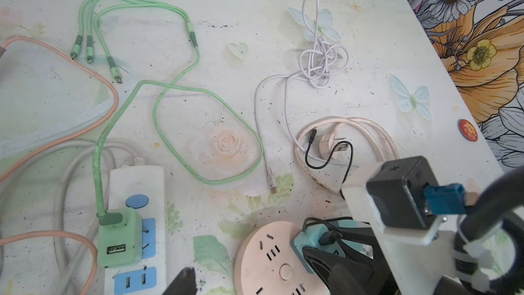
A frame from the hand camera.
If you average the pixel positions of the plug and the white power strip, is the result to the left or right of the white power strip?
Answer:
right
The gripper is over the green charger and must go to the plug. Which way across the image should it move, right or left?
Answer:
right
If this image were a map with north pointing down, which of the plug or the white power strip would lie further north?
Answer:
the plug
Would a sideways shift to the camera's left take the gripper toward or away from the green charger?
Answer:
toward
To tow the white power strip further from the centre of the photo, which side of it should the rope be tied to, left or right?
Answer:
left
